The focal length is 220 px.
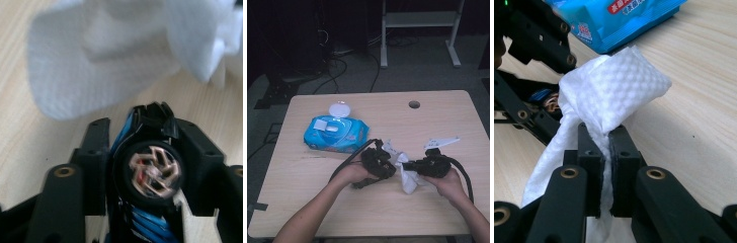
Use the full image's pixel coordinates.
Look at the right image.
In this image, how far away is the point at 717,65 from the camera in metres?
0.223

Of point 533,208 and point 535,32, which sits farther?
point 535,32

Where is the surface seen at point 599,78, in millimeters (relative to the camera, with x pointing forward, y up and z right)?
(95, 18, -7)

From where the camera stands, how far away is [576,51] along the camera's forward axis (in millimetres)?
291

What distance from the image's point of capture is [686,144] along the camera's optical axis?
0.594 feet

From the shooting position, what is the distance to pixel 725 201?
0.152m

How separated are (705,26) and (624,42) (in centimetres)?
8.8

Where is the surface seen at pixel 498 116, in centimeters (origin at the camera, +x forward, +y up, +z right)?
(12.7, 0.3, -7.3)

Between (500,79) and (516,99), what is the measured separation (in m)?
0.014

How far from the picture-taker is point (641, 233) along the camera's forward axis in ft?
0.228

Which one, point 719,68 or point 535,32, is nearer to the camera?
point 535,32

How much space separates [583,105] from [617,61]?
25 millimetres

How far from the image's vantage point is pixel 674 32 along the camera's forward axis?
0.267 m

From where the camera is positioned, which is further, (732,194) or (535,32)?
(732,194)

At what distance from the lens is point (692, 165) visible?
0.170 metres

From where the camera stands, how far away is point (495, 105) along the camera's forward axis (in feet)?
0.394

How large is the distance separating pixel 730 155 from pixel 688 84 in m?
0.076
